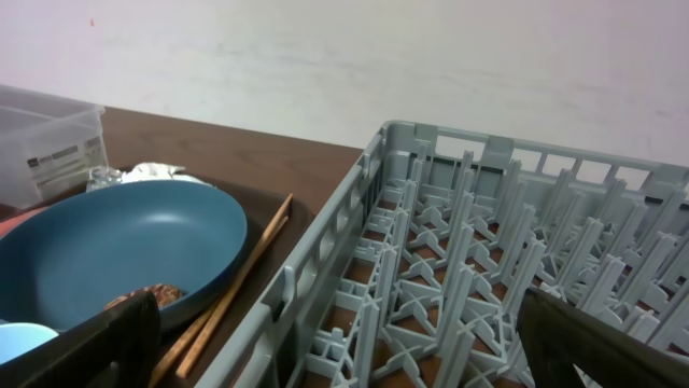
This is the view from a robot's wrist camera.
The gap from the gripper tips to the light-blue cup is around 190 mm.
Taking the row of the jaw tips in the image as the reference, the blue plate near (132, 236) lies above it.
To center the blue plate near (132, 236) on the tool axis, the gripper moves 222 mm left and 124 mm down.
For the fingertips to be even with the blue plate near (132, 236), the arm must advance 241 mm.
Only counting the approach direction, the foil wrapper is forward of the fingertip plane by 343 mm.
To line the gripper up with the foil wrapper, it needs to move 257 mm left.
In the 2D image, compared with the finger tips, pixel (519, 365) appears lower.
